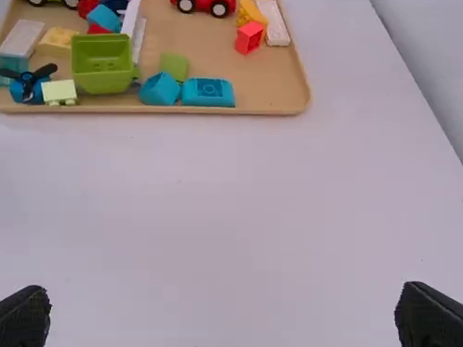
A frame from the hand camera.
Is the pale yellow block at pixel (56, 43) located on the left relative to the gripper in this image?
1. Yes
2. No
1. Yes
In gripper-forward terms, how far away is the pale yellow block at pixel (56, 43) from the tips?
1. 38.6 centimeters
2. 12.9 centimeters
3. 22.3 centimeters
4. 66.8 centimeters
1. 38.6 centimeters
